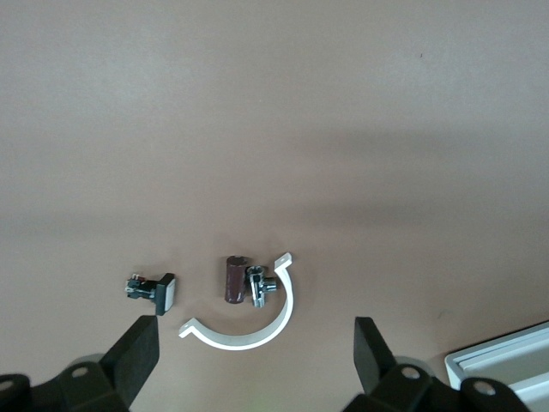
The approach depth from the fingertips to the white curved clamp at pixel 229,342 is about 31.8 cm.
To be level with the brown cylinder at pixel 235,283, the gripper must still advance 28.4 cm.
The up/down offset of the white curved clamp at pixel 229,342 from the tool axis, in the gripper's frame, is 16.5 cm down.
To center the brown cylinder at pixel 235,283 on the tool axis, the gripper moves 4.7 cm left and 6.3 cm down.
